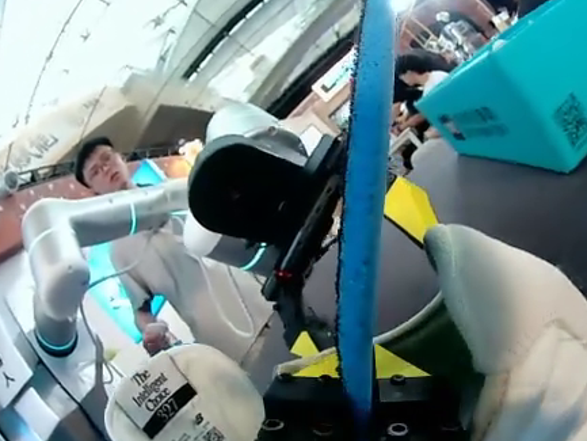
Q1. Does the spot at [404, 196] sit beyond the 9.3 inches mark from the camera? Answer yes or no.
A1. No.

Q2. Assess if the spot at [191, 44] is at a larger distance from the camera than the spot at [586, 333]. Answer yes or no.
A2. Yes.

Q3. How far from the camera would you say the spot at [526, 228] is? No need to be exact.
A3. 7 inches.

Q4. Which is further into the scene, the insole at [362, 179] or the spot at [441, 71]?
A4. The spot at [441, 71].

Q5. How far away does the spot at [279, 247] sit from the point where this was shot? No need to be exact.
A5. 9 inches.

